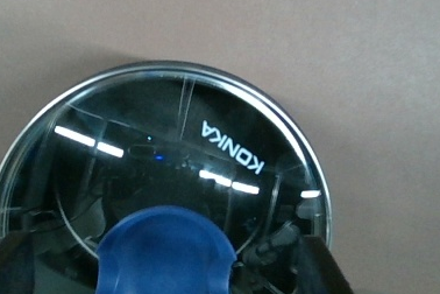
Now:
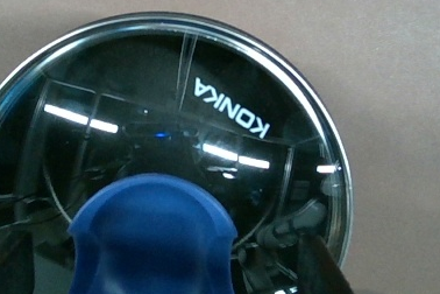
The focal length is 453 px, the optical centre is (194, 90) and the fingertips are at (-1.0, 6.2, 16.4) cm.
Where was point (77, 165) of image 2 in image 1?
[85, 181]
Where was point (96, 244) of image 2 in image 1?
[116, 263]
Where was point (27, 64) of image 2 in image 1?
[54, 101]
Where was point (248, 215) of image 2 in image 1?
[238, 235]
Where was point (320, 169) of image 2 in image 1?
[304, 194]
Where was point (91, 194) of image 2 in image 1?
[110, 217]
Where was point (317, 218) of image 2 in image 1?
[292, 238]
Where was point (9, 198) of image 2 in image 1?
[17, 210]
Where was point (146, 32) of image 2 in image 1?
[160, 78]
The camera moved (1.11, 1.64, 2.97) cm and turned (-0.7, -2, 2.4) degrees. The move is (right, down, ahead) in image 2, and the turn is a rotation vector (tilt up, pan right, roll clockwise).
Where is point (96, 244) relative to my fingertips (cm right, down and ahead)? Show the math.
Match in image 1: (116, 263)
Lens distortion: small
Corrected for the turn = (116, 263) rotated by (0.7, 2, -2.4) degrees = (140, 259)
Parallax in x = 140 − 96 = 44 px
Pixels from centre = 140 − 194 = -54 px
Depth = (focal length × move right − pixels from centre × move ahead) ÷ parallax = (453 × 1.11 − (-54) × 2.97) ÷ 44 = (502.83 − (-160.38)) ÷ 44 = 663.21 ÷ 44 = 15.1 cm
Right of the camera = (x − centre x) × depth ÷ focal length = (96 − 194) × 15.1 ÷ 453 = -3.3 cm
Down from the camera = (y − centre y) × depth ÷ focal length = (244 − 90) × 15.1 ÷ 453 = 5.1 cm
From the fingertips = (right, down, depth) − fingertips = (-3.3, 5.1, 15.1) − (-1.0, 6.2, 16.4) = (-2.3, -1.1, -1.3) cm
If I closed now, would that point be between the fingertips? maybe
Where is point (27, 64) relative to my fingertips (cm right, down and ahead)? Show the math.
Match in image 1: (54, 101)
Lens distortion: small
Corrected for the turn = (54, 101) rotated by (0.7, 2, -2.4) degrees = (72, 101)
Parallax in x = 72 − 27 = 45 px
Pixels from centre = 72 − 194 = -122 px
Depth = (focal length × move right − pixels from centre × move ahead) ÷ parallax = (453 × 1.11 − (-122) × 2.97) ÷ 45 = (502.83 − (-362.34)) ÷ 45 = 865.17 ÷ 45 = 19.2 cm
Right of the camera = (x − centre x) × depth ÷ focal length = (27 − 194) × 19.2 ÷ 453 = -7.1 cm
Down from the camera = (y − centre y) × depth ÷ focal length = (64 − 90) × 19.2 ÷ 453 = -1.1 cm
From the fingertips = (right, down, depth) − fingertips = (-7.1, -1.1, 19.2) − (-1.0, 6.2, 16.4) = (-6.1, -7.3, 2.8) cm
If I closed now, would that point be between the fingertips? no
